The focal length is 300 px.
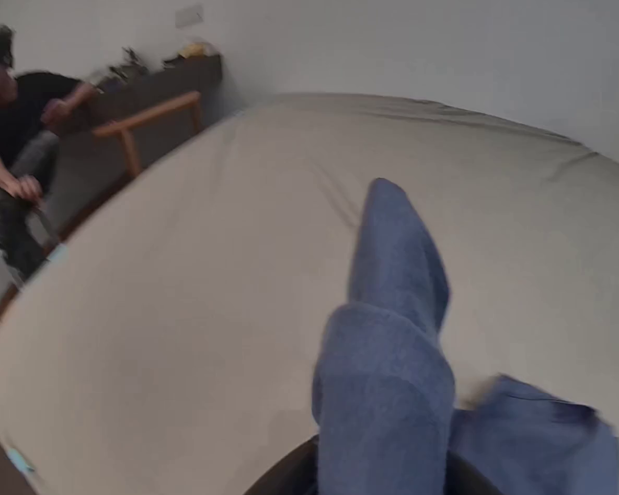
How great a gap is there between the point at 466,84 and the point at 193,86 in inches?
45.91

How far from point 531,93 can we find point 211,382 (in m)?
1.440

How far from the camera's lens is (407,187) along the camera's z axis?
0.550 metres

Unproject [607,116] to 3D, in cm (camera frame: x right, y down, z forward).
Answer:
(124.6, -67.5, 77.7)

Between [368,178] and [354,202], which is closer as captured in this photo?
[354,202]

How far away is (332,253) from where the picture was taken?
1.380 feet

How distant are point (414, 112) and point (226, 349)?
3.379 ft

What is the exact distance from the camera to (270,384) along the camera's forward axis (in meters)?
0.281

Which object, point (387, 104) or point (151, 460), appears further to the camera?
point (387, 104)

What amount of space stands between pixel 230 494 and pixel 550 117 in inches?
60.90

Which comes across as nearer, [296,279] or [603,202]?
[296,279]

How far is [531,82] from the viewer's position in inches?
34.83

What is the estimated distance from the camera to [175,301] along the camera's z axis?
15.08 inches

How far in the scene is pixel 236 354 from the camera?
312 millimetres

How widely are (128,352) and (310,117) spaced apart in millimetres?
860

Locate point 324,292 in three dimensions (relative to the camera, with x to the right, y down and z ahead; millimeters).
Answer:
(18, 56, 366)

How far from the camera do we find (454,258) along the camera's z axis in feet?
1.290

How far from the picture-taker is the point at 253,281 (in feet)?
1.293

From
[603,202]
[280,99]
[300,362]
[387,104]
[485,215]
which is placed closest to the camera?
[300,362]

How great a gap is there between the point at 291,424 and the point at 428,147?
0.716m

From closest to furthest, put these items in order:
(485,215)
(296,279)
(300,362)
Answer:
(300,362)
(296,279)
(485,215)

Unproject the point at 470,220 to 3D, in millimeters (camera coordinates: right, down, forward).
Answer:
(274, -55, 463)

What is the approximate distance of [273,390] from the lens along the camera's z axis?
0.907ft
